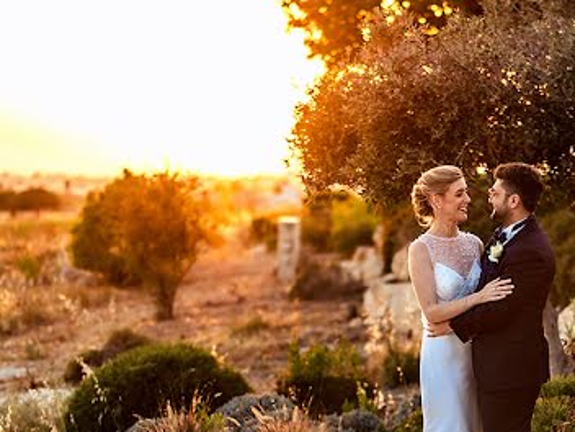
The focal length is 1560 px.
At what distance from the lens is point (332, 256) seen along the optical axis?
34590 millimetres

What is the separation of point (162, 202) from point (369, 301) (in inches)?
173

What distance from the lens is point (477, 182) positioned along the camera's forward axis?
575 inches

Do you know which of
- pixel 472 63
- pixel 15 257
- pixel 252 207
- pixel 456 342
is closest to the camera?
pixel 456 342

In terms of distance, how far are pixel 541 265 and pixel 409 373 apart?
908cm

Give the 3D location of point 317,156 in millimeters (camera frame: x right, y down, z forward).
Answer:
(292, -570, 15022)

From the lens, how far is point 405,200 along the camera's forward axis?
14.8 m

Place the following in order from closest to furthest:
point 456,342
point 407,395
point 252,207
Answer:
point 456,342 < point 407,395 < point 252,207

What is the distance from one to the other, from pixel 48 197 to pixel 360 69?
62.0m

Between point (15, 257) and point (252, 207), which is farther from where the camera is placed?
point (252, 207)

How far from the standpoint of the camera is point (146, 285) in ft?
96.2

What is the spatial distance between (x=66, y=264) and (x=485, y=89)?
23.1 metres

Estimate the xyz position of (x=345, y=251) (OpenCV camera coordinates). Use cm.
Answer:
(124, 75, 3326)

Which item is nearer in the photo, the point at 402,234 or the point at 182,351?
the point at 182,351

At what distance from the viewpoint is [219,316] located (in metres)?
28.5

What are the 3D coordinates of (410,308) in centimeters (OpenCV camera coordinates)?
(174, 130, 2199)

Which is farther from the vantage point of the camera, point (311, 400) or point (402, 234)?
point (402, 234)

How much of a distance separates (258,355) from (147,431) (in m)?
9.49

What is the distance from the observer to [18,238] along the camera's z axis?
45.3m

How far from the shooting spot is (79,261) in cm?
3341

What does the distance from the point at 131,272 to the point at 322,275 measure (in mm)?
3777

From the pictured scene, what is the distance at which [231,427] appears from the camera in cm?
1388

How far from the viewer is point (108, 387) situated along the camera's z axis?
14805mm
